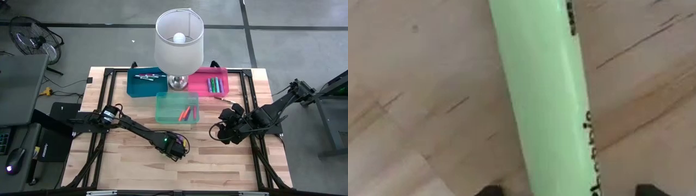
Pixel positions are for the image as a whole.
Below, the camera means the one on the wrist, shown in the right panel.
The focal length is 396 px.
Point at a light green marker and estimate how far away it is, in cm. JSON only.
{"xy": [538, 62], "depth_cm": 7.2}
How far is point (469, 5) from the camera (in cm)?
7.8
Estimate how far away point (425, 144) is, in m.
0.09
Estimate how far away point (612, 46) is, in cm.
7.9
